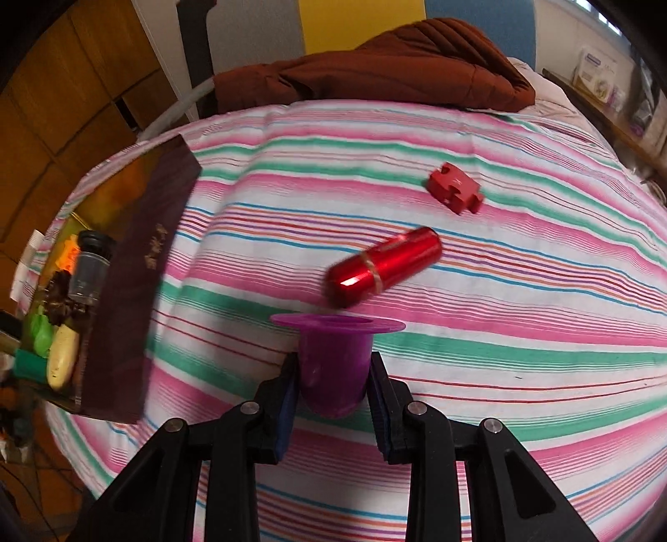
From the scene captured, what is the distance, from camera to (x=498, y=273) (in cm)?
14.4

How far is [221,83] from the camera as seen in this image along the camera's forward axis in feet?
0.910

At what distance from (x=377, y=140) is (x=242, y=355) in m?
0.222

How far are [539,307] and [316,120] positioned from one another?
287 millimetres

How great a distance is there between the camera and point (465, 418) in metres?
0.109

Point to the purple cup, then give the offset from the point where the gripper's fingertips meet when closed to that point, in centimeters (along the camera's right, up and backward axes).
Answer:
[334,367], offset (0.0, 0.8, 3.5)

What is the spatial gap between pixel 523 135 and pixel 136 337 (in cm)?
44.4

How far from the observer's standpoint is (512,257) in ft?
0.485

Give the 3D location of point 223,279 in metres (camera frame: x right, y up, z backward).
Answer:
(-0.073, 0.008, -0.164)

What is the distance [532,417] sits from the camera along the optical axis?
3.94 inches

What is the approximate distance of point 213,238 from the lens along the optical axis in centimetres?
18.2

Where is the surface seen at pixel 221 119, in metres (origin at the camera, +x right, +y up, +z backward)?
(-0.173, 0.271, -0.310)

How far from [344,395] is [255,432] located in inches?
1.57

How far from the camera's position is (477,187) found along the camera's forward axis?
0.162m

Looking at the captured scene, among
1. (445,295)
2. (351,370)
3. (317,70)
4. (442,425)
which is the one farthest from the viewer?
(317,70)

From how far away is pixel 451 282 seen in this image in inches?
5.74

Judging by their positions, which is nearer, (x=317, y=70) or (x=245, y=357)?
(x=245, y=357)

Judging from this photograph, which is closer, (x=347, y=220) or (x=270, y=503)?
(x=270, y=503)
